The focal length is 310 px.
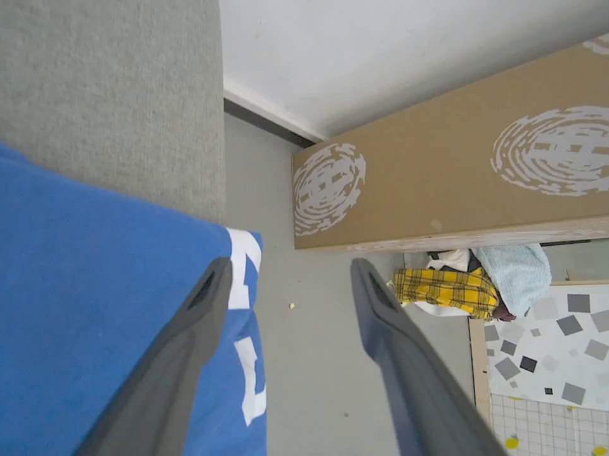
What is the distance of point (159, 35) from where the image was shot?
183mm

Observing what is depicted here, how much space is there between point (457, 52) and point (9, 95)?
1.808ft

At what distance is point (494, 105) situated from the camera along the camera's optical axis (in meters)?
0.478

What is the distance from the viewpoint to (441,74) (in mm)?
537

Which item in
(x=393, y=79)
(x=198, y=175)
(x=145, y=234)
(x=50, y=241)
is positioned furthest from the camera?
(x=393, y=79)

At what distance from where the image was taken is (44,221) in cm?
12.1

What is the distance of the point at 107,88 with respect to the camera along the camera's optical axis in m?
0.152

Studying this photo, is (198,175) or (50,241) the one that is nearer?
(50,241)

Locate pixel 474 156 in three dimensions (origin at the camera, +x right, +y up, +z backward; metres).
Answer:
(0.259, 0.110, -0.494)

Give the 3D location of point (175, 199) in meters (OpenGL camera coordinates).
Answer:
(-0.070, 0.015, -0.169)

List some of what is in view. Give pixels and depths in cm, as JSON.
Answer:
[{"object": "garment", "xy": [14, 253], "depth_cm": 11.1}]

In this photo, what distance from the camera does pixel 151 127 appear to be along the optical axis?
0.165 meters

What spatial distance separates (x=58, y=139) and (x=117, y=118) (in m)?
0.030

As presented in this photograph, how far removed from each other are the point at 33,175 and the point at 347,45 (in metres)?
0.466

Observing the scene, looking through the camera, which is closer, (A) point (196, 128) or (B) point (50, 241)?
(B) point (50, 241)

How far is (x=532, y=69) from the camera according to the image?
440 mm

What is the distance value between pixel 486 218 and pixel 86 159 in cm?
49.6

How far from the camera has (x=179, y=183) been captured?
0.172 metres
